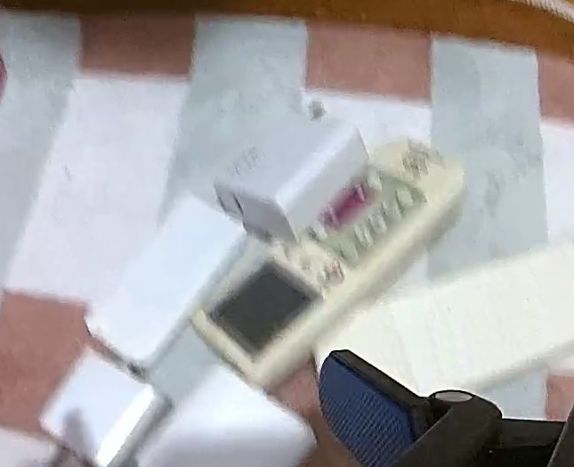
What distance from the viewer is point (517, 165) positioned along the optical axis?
1.108ft

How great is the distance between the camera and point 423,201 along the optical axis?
11.61 inches

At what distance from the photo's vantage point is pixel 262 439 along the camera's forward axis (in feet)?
0.821

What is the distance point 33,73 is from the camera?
0.360 m

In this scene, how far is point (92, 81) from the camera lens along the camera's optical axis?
0.358 m

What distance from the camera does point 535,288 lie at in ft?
0.963

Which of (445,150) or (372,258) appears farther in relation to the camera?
(445,150)

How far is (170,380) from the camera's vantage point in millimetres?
287

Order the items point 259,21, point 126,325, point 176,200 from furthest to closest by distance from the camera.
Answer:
point 259,21 > point 176,200 > point 126,325

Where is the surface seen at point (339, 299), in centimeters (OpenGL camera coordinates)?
(2.2, -2.7, -27.4)

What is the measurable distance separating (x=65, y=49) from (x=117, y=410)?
21.6 centimetres

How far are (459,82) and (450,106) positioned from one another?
17 mm

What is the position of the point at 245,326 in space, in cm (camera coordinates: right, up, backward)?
(-1.7, -3.9, -27.6)

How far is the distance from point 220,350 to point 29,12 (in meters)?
0.229

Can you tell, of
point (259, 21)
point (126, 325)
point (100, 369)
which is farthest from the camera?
point (259, 21)

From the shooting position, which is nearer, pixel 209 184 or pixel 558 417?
pixel 558 417

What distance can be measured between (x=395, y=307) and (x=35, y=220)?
18.3 cm

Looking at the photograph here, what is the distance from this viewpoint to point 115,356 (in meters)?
0.293

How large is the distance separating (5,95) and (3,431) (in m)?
0.193

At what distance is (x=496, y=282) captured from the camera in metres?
0.295

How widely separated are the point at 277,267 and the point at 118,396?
0.087 meters

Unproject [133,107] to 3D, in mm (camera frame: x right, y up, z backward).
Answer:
(-83, 69, -351)

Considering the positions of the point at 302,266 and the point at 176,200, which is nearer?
the point at 302,266
